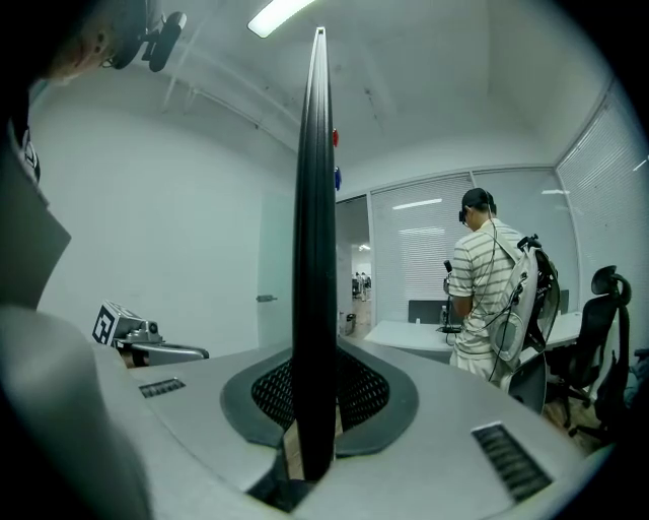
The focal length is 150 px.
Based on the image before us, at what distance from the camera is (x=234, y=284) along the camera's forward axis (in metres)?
1.44

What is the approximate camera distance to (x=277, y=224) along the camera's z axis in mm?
1863

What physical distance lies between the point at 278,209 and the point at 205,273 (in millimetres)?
1146

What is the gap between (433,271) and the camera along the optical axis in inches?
55.55

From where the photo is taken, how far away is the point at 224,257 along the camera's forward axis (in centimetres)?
138.3

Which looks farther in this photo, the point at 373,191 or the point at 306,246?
the point at 373,191

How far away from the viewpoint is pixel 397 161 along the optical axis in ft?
5.35

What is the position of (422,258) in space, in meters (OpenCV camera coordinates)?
(1.028, 0.002, 1.483)

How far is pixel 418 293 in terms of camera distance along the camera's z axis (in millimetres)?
1489

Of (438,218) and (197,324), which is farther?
(438,218)

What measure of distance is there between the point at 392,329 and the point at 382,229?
1.11m

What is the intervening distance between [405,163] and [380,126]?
28.80 inches

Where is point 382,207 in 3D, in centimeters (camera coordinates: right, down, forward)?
(68.7, -61.1, 174.5)

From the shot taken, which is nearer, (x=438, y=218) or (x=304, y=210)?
(x=304, y=210)

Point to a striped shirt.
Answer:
(486, 284)

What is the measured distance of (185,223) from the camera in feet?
3.60

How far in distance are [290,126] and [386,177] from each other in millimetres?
1590

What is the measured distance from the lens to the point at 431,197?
4.670ft
